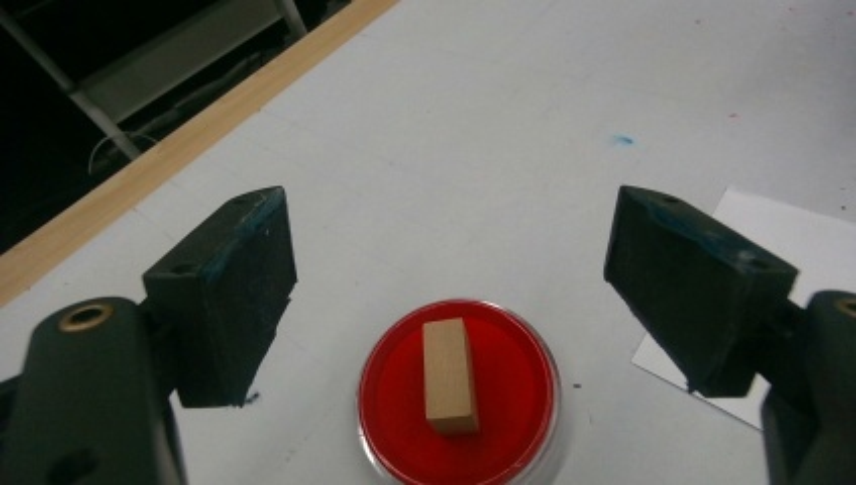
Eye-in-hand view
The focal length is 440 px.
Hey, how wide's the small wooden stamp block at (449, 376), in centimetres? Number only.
1.6
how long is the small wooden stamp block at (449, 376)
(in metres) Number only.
0.039
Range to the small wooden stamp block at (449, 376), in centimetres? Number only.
14.7
